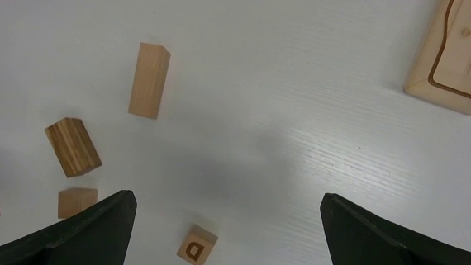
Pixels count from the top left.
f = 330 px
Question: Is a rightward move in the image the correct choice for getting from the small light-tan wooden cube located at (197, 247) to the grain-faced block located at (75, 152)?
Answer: no

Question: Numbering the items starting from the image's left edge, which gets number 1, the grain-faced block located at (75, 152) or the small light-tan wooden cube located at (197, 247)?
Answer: the grain-faced block

